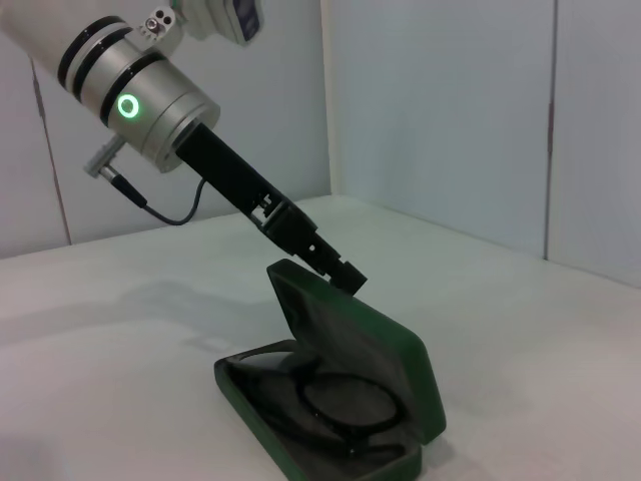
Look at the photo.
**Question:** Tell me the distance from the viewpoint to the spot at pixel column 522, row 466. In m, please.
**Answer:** 0.358 metres.

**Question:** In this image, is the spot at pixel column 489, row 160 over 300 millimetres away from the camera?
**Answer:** Yes.

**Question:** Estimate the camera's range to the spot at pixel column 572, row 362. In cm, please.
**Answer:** 46.0 centimetres.

